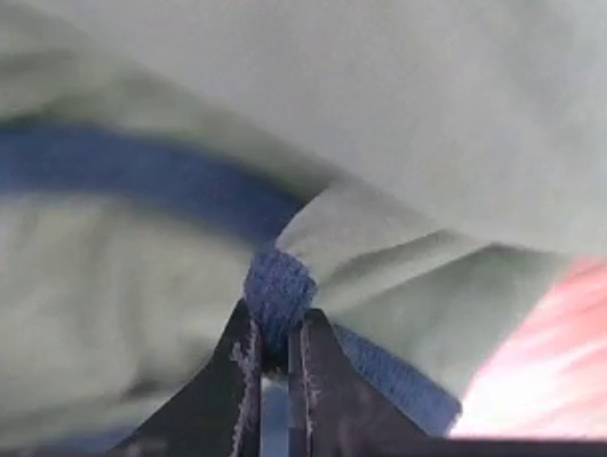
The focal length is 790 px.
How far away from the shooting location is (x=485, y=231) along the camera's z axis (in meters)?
0.178

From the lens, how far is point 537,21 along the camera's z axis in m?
0.173

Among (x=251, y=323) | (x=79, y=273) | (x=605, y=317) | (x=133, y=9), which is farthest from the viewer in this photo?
(x=605, y=317)

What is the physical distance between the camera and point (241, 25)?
0.551 ft

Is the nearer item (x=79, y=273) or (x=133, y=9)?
(x=133, y=9)

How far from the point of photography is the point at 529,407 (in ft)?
0.709

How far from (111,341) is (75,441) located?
0.092 feet

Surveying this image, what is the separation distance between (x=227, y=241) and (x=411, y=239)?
43 mm

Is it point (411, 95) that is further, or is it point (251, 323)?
point (411, 95)

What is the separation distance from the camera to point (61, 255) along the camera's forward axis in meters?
0.187

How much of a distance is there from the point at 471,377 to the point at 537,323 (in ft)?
0.087

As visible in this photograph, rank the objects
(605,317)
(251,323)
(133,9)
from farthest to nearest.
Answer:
(605,317) > (133,9) > (251,323)

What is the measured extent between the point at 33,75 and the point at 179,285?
0.059 metres

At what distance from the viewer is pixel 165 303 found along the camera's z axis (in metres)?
0.189

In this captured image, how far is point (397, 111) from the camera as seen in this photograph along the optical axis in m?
0.172

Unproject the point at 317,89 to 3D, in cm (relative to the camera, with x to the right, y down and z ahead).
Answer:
(0.3, -3.0, 17.0)

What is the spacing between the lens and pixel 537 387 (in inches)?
8.46

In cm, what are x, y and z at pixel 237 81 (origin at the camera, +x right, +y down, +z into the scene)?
(-1.4, -3.2, 17.0)

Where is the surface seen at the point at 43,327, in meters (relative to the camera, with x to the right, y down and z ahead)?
(-0.062, 0.024, 0.187)

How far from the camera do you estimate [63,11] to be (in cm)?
16.6

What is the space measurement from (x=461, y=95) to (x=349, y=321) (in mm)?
58

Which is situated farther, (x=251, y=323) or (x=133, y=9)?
(x=133, y=9)
